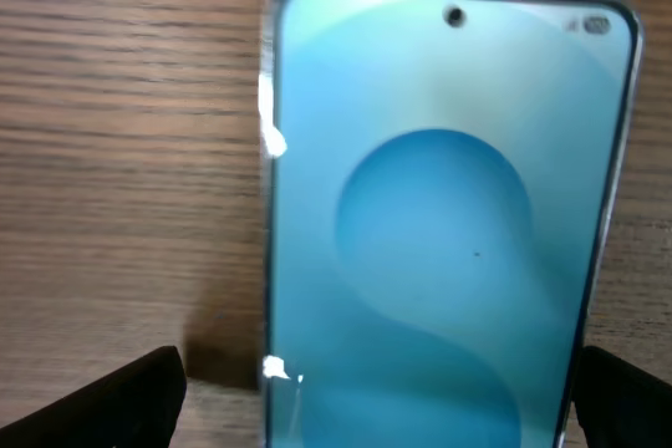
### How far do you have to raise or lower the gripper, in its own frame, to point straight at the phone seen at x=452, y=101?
up 59 millimeters

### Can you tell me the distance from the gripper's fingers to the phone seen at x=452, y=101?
about 62 millimeters

